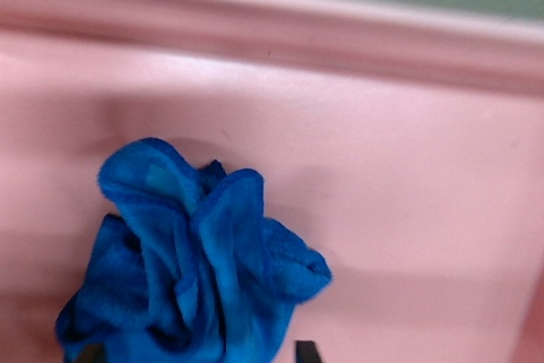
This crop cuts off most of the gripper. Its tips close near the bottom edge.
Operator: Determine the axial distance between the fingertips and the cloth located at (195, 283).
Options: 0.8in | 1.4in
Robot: 1.4in
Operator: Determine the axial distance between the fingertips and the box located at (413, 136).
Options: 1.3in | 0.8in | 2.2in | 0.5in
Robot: 2.2in
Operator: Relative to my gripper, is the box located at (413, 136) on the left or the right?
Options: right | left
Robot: right
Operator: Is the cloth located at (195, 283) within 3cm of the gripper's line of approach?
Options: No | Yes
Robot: Yes
